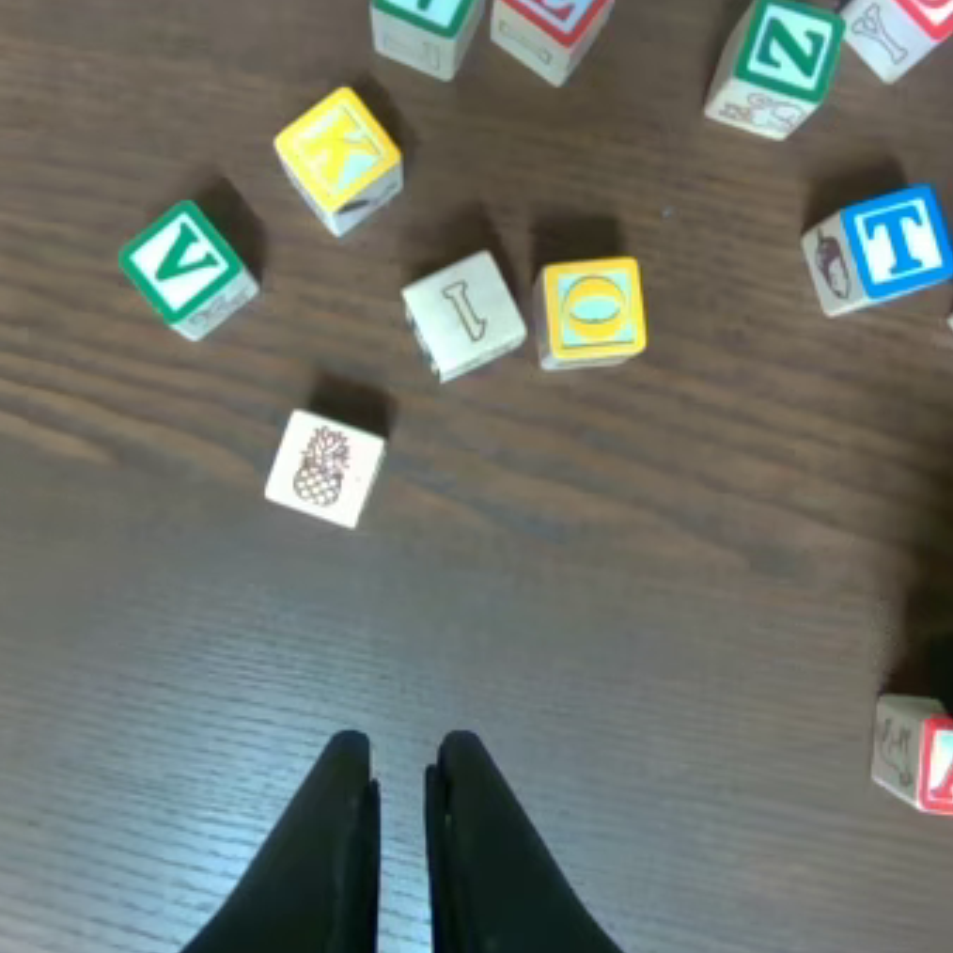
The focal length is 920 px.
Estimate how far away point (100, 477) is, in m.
0.317
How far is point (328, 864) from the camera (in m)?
0.068
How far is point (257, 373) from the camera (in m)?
0.317
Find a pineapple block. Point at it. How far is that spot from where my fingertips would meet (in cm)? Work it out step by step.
Where the fingertips would meet: pixel (386, 784), depth ≈ 9.5 cm
Pineapple block: pixel (328, 455), depth ≈ 28.5 cm
Ahead = object depth - fingertip depth = 28.5 - 9.5 = 19.0 cm
Right of the fingertips ≈ -2.0 cm
Down from the fingertips ≈ -3.5 cm
Straight-line distance = sqrt(ahead^2 + right^2 + down^2) = sqrt(19.0^2 + (-2.0)^2 + (-3.5)^2) = 19.4 cm
